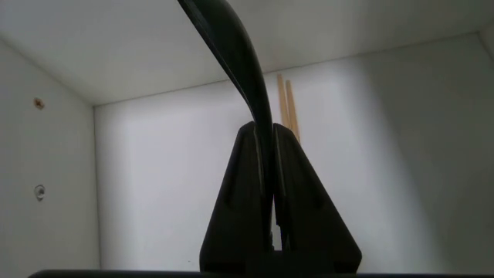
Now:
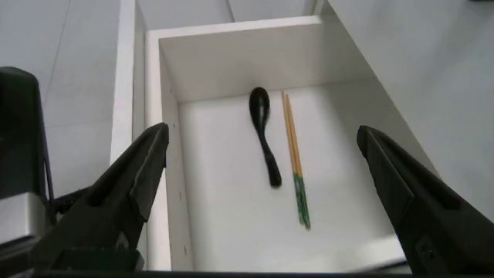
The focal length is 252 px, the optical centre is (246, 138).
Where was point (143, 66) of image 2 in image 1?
out of view
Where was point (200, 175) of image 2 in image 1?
[129, 260]
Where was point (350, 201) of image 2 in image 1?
out of view
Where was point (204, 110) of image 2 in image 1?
[139, 120]
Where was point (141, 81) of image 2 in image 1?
out of view
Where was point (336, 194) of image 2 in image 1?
out of view
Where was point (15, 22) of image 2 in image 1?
out of view
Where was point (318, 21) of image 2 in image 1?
out of view
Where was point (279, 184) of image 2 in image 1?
out of view
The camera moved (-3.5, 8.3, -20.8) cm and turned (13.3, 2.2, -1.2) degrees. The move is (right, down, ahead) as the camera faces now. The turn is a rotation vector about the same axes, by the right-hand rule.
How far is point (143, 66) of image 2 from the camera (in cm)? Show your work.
Match in image 1: out of view, so can't triangulate
Depth: about 28.8 cm
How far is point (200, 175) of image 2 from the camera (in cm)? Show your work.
Match in image 1: (129, 260)
Lens distortion: small
Corrected for the turn = (129, 260) rotated by (-13.3, -2.2, 1.2) degrees = (93, 344)
Shift in y = 344 - 175 = 169 px
Pixels from centre = 344 - 138 = 206 px
Depth = (focal length * move down - pixels from centre * move ahead) / shift = (252 * 8.3 - 206 * (-20.8)) / 169 = (2091.6 - (-4284.8)) / 169 = 6376.4 / 169 = 37.7 cm
